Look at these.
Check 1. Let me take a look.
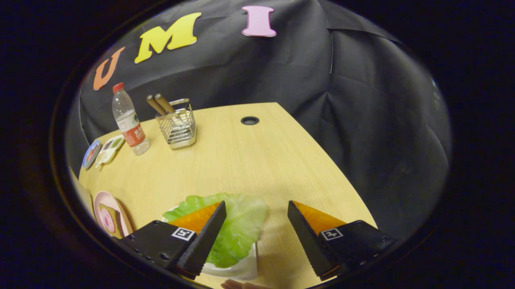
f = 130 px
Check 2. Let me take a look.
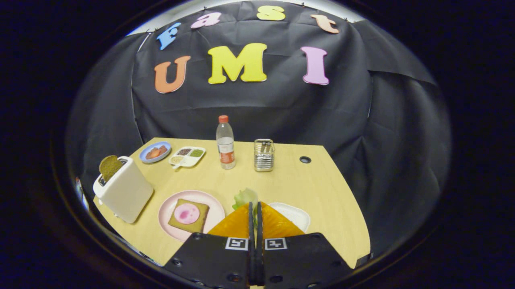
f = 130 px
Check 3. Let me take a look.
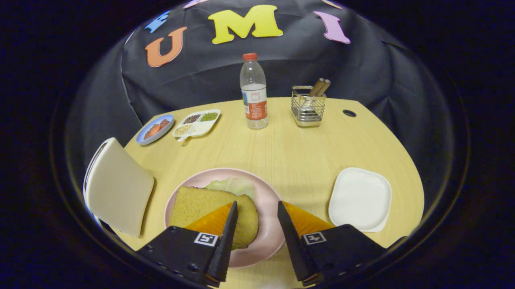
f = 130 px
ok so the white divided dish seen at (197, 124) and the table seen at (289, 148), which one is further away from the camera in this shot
white divided dish

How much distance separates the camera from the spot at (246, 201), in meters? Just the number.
0.165

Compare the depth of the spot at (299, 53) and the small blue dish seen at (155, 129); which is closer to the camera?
small blue dish seen at (155, 129)

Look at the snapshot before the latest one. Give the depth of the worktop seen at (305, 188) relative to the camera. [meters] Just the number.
0.408

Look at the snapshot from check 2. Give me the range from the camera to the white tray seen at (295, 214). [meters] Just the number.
0.305

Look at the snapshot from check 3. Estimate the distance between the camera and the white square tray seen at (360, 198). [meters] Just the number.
0.168

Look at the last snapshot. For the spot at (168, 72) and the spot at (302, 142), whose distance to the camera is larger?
spot at (168, 72)

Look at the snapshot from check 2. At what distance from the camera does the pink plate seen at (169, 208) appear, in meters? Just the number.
0.270

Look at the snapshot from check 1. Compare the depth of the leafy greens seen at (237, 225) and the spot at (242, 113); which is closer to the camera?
leafy greens seen at (237, 225)

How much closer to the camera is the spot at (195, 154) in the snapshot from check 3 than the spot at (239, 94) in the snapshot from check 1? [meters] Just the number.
0.286

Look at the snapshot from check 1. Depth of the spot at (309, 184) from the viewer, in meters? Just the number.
0.214

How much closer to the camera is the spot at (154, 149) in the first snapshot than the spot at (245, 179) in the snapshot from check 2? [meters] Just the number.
0.178

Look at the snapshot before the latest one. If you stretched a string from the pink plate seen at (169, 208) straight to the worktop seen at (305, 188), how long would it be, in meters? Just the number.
0.456

